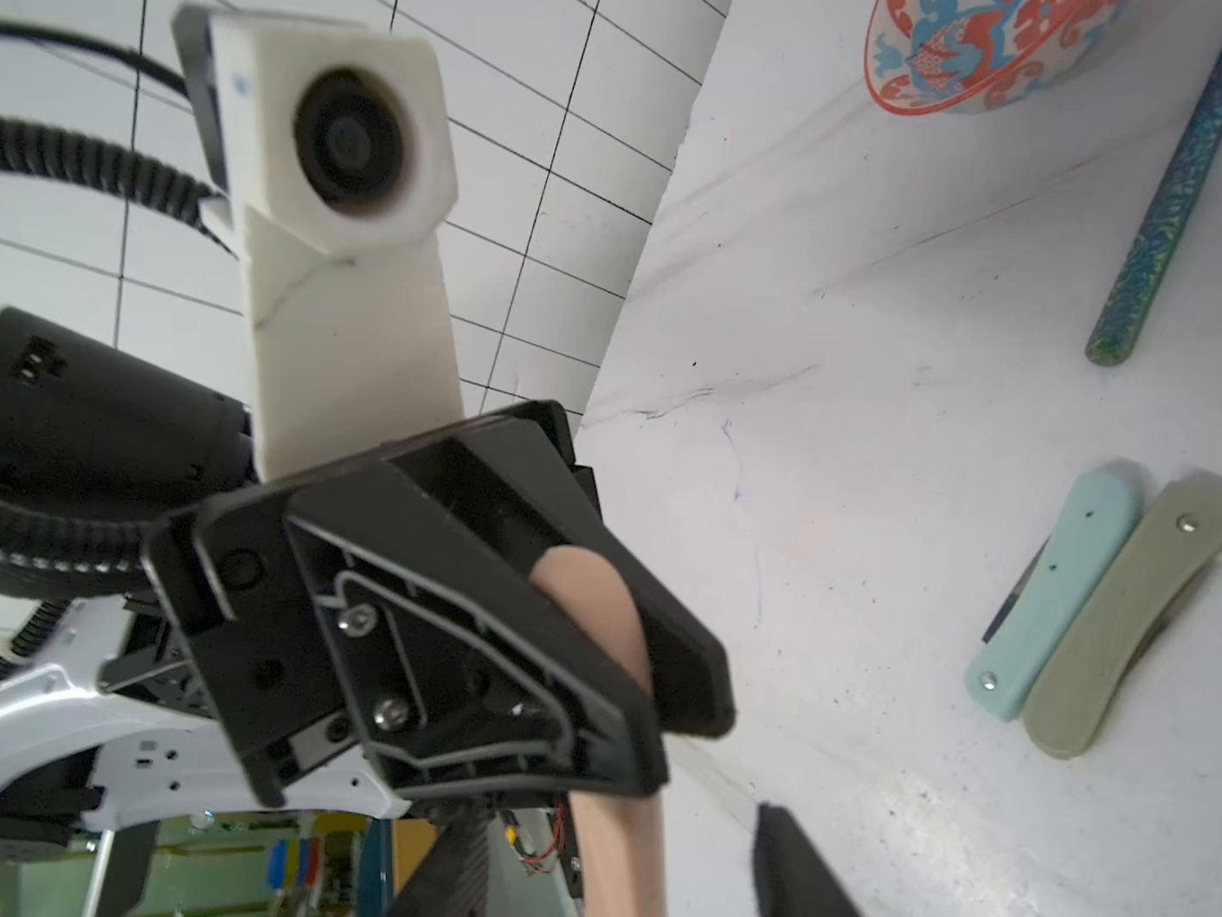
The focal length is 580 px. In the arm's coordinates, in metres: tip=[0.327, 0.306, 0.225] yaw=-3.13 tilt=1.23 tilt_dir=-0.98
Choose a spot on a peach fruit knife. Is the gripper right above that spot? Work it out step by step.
Peach fruit knife: at (617, 880)
Where the gripper would land: (640, 841)
Error right in the image ≈ -0.013 m
Error up in the image ≈ -0.007 m
Image right, in the arm's axes = (cos(yaw), sin(yaw)) = (cos(-3.13), sin(-3.13)) = (-1.000, -0.012)
Image up, in the arm's axes = (-sin(yaw), cos(yaw)) = (0.012, -1.000)
Move = error right × image right + error up × image up = -0.013 × (-1.000, -0.012) + (-0.007) × (0.012, -1.000) = (0.013, 0.007) m
New position = tip + move = (0.327, 0.306) + (0.013, 0.007) = (0.340, 0.313) m
Distance to move = √(0.013² + 0.007²) = 0.015 m
Lined up (within 0.02 m)? 0.015 < 0.02, so yes
